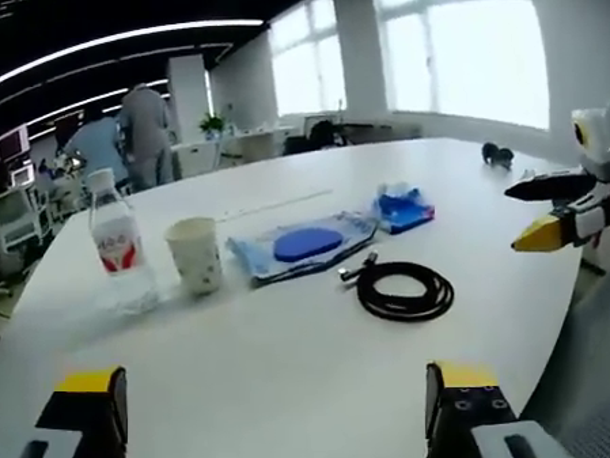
the depth move for the small blue packet to reach the paper cup, relative to the camera, is closer
The flat blue-and-white pack near (302,245) is offset from the paper cup near (197,254), in the camera's directions, by 13.0 centimetres right, 1.2 centimetres up and 9.0 centimetres forward.
To be in the horizontal centre of the wrist-camera image, the small blue packet would need to be nudged to the left.
